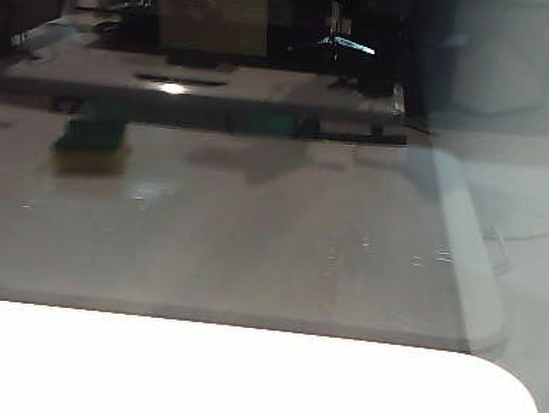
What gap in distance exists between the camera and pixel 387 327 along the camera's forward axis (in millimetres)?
499

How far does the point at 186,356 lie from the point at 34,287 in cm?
15.7

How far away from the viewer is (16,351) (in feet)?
1.462

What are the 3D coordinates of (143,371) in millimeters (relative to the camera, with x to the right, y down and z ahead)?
(-85, 107, 430)

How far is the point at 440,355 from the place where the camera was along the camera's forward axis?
0.459 meters

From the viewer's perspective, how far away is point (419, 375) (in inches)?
17.20

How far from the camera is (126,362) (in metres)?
0.438

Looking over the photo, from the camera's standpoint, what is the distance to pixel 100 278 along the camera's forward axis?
52.0 centimetres

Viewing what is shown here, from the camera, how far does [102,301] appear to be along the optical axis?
1.717 feet

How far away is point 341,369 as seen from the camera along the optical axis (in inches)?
17.26

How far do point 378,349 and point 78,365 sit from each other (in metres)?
0.203

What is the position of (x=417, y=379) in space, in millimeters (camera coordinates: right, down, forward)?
(97, 118, 432)

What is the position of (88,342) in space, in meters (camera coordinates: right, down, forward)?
(-0.127, 0.094, 0.457)

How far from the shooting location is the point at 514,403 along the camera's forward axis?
41.5 cm
